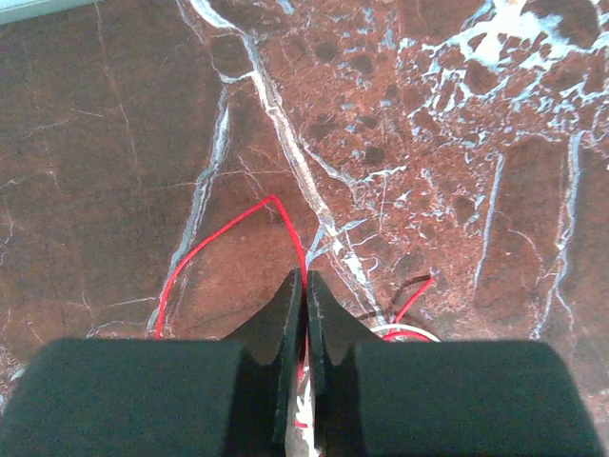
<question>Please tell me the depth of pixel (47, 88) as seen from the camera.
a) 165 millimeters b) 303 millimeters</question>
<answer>a)</answer>
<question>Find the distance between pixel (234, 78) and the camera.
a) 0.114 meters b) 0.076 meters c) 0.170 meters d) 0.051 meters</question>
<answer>c)</answer>
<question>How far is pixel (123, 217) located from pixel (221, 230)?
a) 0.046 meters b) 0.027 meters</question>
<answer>a)</answer>
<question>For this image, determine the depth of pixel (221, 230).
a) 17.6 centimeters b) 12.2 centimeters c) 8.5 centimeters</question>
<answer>a)</answer>
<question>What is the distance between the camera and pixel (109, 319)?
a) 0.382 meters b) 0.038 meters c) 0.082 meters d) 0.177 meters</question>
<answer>d)</answer>
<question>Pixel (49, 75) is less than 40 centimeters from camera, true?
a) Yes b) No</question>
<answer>a)</answer>
